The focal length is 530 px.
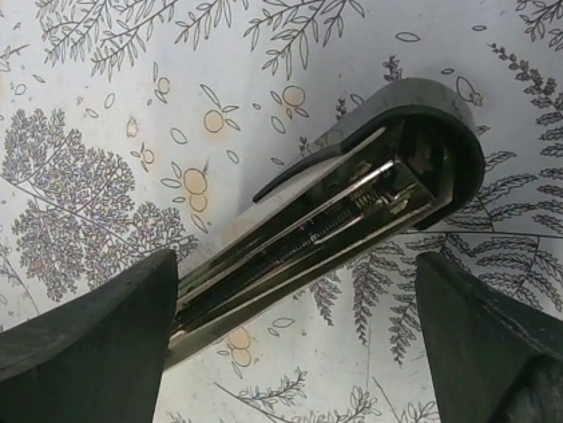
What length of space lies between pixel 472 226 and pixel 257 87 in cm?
8.2

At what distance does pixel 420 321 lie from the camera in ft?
0.477

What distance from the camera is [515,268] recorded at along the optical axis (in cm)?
14.0

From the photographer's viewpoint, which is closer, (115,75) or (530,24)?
(530,24)

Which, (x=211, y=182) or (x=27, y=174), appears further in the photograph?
(x=27, y=174)

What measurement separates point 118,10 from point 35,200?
101 mm

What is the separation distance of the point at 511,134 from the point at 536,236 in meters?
0.028

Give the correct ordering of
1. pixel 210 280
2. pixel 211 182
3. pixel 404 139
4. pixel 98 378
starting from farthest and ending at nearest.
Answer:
pixel 211 182, pixel 210 280, pixel 404 139, pixel 98 378

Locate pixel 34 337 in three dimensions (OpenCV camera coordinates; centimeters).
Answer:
(-4.0, 2.0, 8.6)

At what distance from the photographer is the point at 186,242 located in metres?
0.202

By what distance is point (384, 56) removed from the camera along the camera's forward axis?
0.149 meters

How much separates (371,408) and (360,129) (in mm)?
97

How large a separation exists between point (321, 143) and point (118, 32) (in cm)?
10.5

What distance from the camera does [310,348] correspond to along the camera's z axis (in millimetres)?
180

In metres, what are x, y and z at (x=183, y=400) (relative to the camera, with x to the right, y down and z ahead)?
(-0.040, 0.078, 0.218)

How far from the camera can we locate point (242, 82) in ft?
0.578

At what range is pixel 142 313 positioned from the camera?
117 mm

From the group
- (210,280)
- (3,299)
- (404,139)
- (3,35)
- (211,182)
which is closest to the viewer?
(404,139)

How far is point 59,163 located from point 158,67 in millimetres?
73

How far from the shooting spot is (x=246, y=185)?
0.599 feet

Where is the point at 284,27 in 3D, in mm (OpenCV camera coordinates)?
(1, -58, 164)

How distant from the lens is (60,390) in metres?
0.079

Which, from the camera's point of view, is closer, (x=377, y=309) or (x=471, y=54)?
(x=471, y=54)
